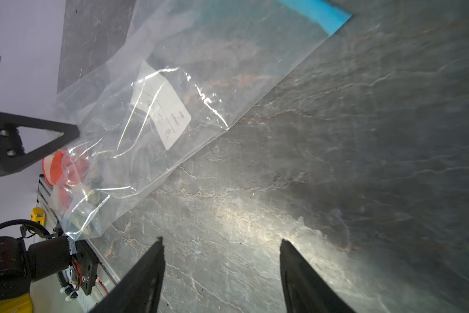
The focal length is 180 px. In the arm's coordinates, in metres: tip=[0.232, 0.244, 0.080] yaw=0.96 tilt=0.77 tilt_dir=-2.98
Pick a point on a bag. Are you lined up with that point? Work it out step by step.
Bag: pixel (158, 113)
Going straight down, the gripper lands at: (264, 216)
Error right in the picture ≈ -0.142 m
Error up in the picture ≈ 0.105 m
Picture right, in the arm's axes = (cos(yaw), sin(yaw)) = (cos(0.96), sin(0.96)) = (0.574, 0.819)
Picture up, in the arm's axes = (-sin(yaw), cos(yaw)) = (-0.819, 0.574)
Move = error right · picture right + error up · picture up = -0.142 · (0.574, 0.819) + 0.105 · (-0.819, 0.574) = (-0.168, -0.056) m
Target = tip + move = (0.232, 0.244) + (-0.168, -0.056) = (0.064, 0.188) m
Distance to move = √((-0.168)² + (-0.056)²) = 0.177 m
Lined up (within 0.02 m)? 0.177 ≥ 0.02, so no
